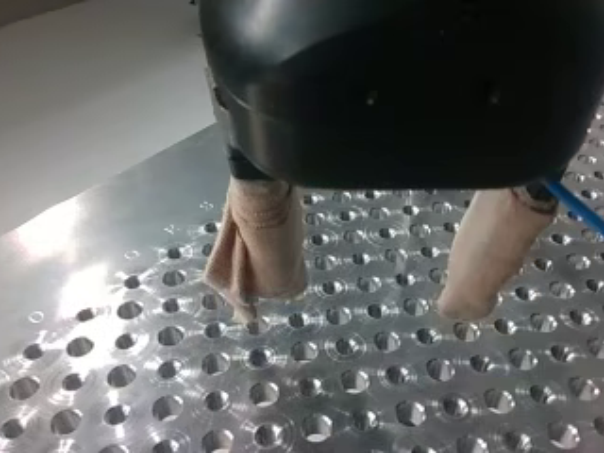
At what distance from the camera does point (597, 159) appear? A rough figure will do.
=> 28cm
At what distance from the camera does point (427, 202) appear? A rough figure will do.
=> 25cm
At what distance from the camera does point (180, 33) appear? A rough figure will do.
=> 225cm
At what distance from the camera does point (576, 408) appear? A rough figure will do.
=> 17cm
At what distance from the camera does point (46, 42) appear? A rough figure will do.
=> 218cm
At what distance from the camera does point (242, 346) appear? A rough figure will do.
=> 19cm
